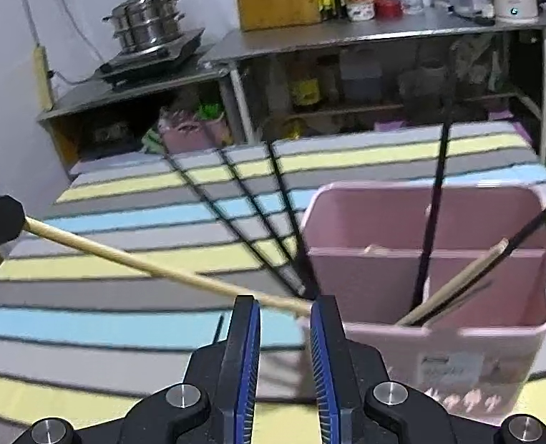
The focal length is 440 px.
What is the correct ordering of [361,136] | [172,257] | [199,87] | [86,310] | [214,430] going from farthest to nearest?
1. [199,87]
2. [361,136]
3. [172,257]
4. [86,310]
5. [214,430]

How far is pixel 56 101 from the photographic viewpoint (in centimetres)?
144.7

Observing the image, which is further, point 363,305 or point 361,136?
point 361,136

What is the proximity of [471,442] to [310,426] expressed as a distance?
0.249 meters

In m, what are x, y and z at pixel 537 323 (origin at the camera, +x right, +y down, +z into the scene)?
(0.148, 0.059, 0.212)

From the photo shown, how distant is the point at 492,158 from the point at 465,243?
0.322 m

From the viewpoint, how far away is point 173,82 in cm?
125.8

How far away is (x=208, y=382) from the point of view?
0.086 meters

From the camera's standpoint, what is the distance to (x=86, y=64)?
64.97 inches

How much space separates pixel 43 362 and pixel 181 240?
0.717ft

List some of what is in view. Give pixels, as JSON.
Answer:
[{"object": "wooden chopstick", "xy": [155, 266]}, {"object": "pink utensil holder", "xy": [438, 275]}]

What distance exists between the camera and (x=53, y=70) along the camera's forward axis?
143.3 centimetres

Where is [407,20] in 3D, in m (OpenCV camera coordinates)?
(0.432, -0.644, 1.264)

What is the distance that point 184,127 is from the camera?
1.363 metres

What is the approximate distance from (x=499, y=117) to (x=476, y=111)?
99 millimetres

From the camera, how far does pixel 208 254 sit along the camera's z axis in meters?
0.485

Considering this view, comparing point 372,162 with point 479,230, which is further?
point 372,162

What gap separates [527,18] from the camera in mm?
1026
